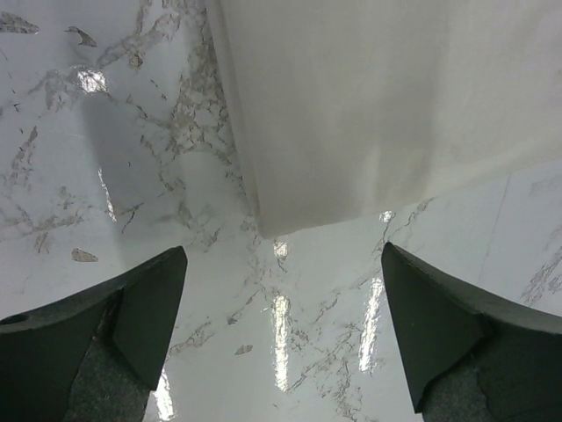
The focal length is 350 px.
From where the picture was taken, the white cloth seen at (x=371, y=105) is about 0.157 metres away.
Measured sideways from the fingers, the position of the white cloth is 0.041 metres to the right.
